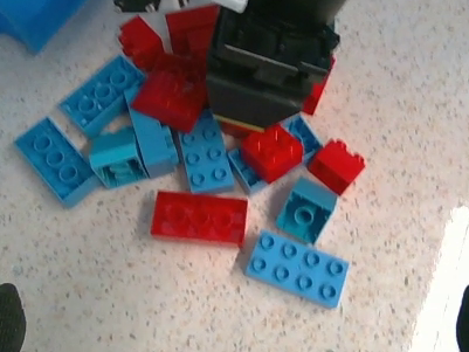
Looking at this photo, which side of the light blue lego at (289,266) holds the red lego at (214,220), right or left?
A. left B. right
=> A.
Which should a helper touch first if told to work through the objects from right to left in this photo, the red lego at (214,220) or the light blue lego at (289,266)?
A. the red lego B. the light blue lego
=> B.
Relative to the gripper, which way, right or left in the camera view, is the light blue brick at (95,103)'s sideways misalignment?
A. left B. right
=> A.
